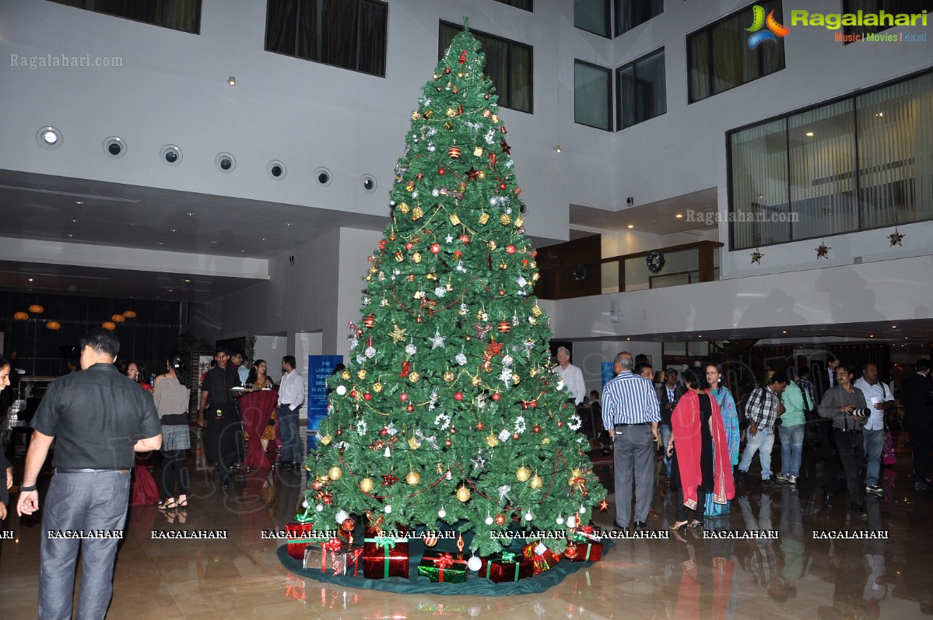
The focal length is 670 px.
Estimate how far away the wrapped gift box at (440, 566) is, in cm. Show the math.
Endpoints: (417, 567), (468, 571)
Real size ~ 34.8 cm
Apparent size = sqrt((468 - 417)**2 + (571 - 567)**2) = 51 px
Distance = focal length * real size / apparent size = 670 * 34.8 / 51 = 457.2 cm
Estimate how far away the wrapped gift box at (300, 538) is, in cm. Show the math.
Endpoints: (299, 522), (299, 560)
Real size ~ 29.4 cm
Apparent size = 560 - 522 = 38 px
Distance = focal length * real size / apparent size = 670 * 29.4 / 38 = 518.4 cm
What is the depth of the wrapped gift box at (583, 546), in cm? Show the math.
Endpoints: (566, 548), (603, 548)
Real size ~ 28.9 cm
Apparent size = 603 - 566 = 37 px
Distance = focal length * real size / apparent size = 670 * 28.9 / 37 = 523.3 cm
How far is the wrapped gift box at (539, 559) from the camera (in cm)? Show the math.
Endpoints: (532, 542), (548, 570)
Real size ~ 22.8 cm
Apparent size = sqrt((548 - 532)**2 + (570 - 542)**2) = 32 px
Distance = focal length * real size / apparent size = 670 * 22.8 / 32 = 477.4 cm
